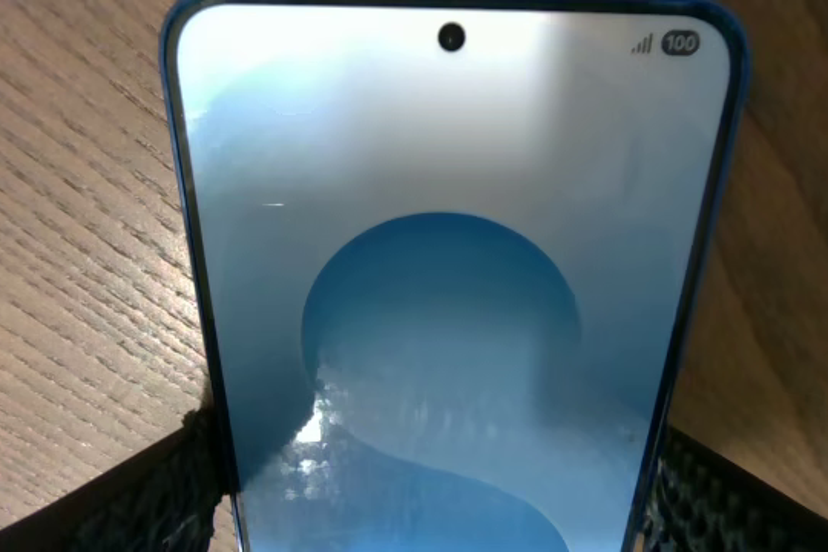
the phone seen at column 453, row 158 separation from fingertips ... 2 inches
